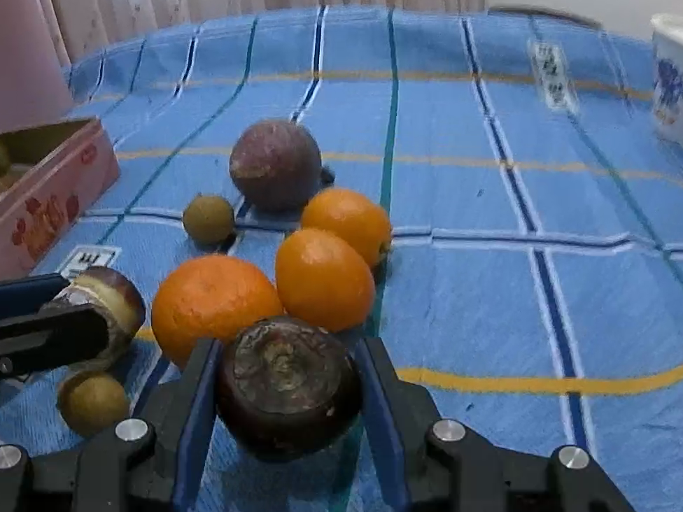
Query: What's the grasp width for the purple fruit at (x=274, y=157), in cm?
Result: Probably around 4.7 centimeters.
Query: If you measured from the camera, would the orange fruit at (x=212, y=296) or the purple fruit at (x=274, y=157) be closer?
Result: The orange fruit is closest.
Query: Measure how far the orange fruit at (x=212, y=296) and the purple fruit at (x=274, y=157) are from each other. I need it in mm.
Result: About 92 millimeters apart.
